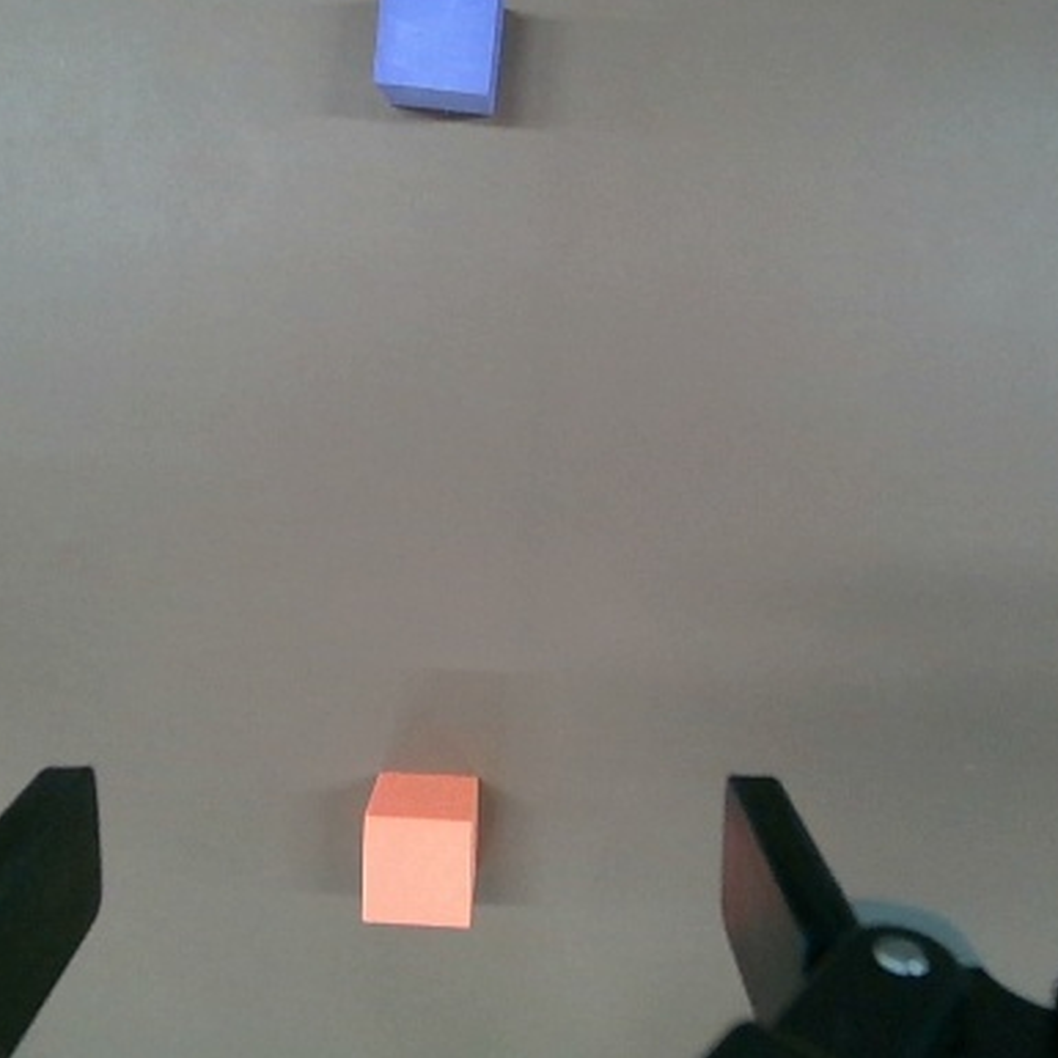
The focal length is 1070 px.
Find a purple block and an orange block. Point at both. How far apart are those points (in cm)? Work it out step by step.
Purple block: at (438, 42), depth ≈ 54.2 cm
Orange block: at (421, 850), depth ≈ 59.2 cm
Gap in the image plane ≈ 43.4 cm
Depth gap = 59.2 − 54.2 = 5.0 cm
Straight-line distance = √(gap in the image plane² + depth gap²) = √(43.4² + 5.0²) = 43.7 cm
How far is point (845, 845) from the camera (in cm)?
63.9
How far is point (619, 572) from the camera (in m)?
0.626
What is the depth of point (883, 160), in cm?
59.7
